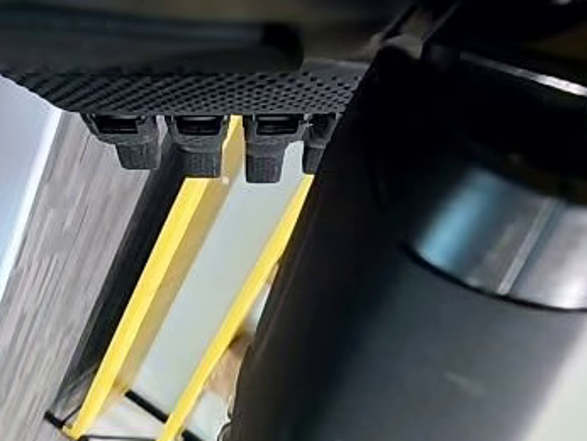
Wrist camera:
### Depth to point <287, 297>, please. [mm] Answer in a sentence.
From where the picture was taken, point <287, 297> is about 64 millimetres away.

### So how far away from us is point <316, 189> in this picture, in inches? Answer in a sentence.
Point <316, 189> is at a depth of 2.5 inches.

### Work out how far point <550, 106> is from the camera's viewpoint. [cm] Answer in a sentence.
Point <550, 106> appears at a camera distance of 5.1 centimetres.

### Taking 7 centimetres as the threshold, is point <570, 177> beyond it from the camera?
no

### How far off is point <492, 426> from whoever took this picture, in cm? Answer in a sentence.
The camera is separated from point <492, 426> by 6.0 centimetres.

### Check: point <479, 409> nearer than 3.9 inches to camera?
yes

